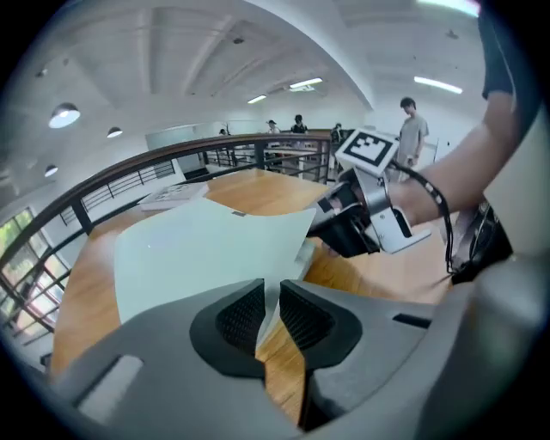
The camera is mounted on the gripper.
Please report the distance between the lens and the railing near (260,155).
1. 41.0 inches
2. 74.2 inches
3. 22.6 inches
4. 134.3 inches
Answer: 1
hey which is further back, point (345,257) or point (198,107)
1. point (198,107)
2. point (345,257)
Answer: 1
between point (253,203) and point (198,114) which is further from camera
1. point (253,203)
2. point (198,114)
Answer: 2
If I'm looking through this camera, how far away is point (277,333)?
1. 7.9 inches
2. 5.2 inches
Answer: 2
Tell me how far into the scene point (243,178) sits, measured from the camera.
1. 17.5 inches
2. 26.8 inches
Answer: 2
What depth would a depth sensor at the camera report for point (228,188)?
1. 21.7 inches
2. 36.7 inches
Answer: 1
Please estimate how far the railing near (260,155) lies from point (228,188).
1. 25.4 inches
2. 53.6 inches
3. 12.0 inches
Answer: 1
